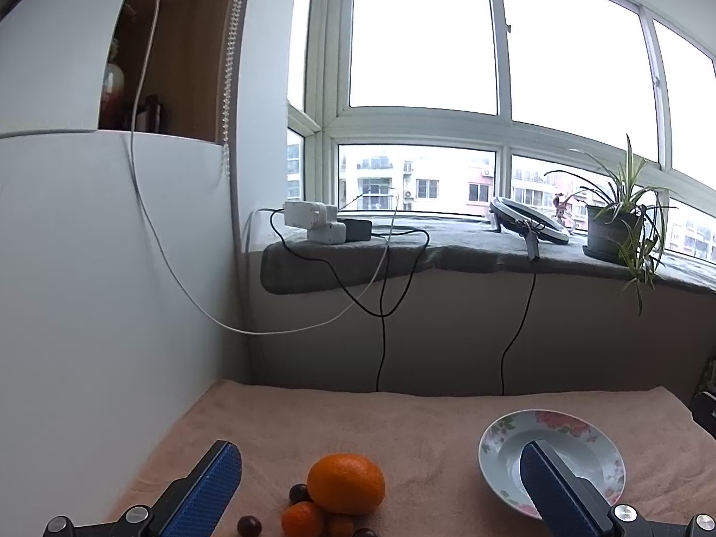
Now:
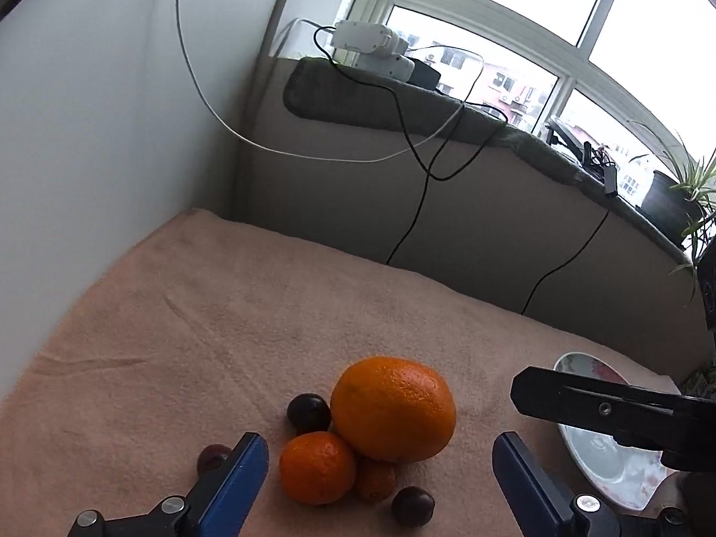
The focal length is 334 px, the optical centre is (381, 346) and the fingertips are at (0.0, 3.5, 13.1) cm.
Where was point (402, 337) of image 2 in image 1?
[368, 439]
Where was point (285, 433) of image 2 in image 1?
[287, 506]
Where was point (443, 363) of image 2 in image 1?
[398, 450]
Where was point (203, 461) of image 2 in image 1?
[241, 526]
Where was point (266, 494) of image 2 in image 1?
out of view
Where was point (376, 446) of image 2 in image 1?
[330, 505]
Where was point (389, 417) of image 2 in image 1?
[329, 486]
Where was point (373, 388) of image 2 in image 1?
[320, 471]
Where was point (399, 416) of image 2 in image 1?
[333, 485]
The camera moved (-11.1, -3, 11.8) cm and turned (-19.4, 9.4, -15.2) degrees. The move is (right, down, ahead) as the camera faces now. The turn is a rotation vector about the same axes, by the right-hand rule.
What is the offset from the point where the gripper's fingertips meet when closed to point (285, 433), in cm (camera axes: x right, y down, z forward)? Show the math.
Same point in image 1: (287, 506)
Lens distortion: too large to triangulate
Depth by eye ≈ 18.9 cm
Right of the camera ≈ -5.7 cm
Down from the camera ≈ 5.2 cm
From the fingertips = (right, down, depth) − fingertips = (-5.7, 5.2, 18.9) − (0.0, 3.5, 13.1) = (-5.7, 1.7, 5.8) cm
Between the fingers? no
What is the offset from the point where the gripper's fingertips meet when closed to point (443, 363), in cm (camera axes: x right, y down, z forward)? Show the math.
Same point in image 1: (398, 450)
Lens distortion: small
Corrected for the turn = (398, 450) rotated by (19.4, -9.4, 15.2) degrees = (331, 329)
Disparity in x = 331 − 443 = -112 px
Pixels from centre = 331 − 381 = -50 px
Depth = (focal length × move right − pixels from centre × move ahead) / disparity = (334 × (-11.1) − (-50) × 11.8) / (-112) = (-3707.4 − (-590)) / (-112) = -3117.4 / (-112) = 27.8 cm
Right of the camera = (x − centre x) × depth / focal length = (443 − 381) × 27.8 / 334 = 5.2 cm
Down from the camera = (y − centre y) × depth / focal length = (363 − 346) × 27.8 / 334 = 1.4 cm
From the fingertips = (right, down, depth) − fingertips = (5.2, 1.4, 27.8) − (0.0, 3.5, 13.1) = (5.2, -2.1, 14.7) cm
Between the fingers? no
